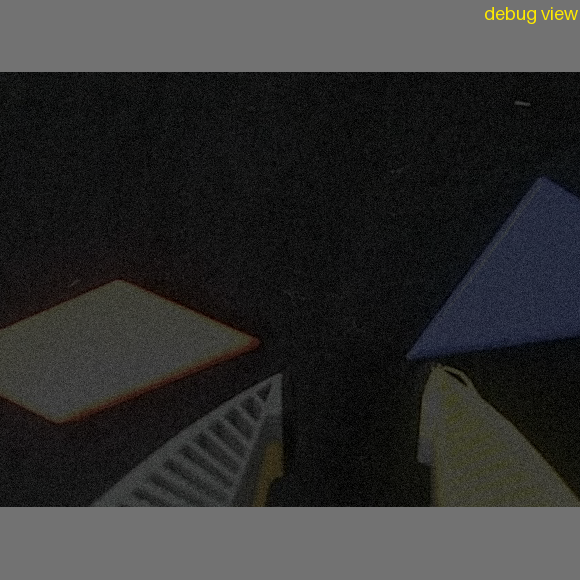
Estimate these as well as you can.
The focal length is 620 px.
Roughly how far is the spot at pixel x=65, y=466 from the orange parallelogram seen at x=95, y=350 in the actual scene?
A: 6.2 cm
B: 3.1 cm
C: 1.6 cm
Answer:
B
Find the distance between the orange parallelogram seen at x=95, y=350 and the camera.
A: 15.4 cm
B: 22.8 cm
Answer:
A
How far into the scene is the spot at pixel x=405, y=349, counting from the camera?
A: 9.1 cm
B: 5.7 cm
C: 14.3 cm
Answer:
C
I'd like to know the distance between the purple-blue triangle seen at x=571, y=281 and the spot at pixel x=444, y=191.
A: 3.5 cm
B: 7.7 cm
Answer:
A
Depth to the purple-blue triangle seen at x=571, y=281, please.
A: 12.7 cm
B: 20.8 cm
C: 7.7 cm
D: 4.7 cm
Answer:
A
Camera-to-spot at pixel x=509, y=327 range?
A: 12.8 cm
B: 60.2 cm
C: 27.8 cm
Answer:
A
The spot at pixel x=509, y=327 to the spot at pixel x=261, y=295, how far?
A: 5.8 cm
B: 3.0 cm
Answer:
A
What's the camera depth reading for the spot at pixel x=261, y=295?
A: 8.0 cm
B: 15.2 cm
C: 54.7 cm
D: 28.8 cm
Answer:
B
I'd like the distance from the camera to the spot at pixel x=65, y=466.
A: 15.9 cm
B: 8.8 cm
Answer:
A
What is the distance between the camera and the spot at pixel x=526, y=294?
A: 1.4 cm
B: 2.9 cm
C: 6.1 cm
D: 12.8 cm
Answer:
D
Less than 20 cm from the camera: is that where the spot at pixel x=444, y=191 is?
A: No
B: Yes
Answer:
B
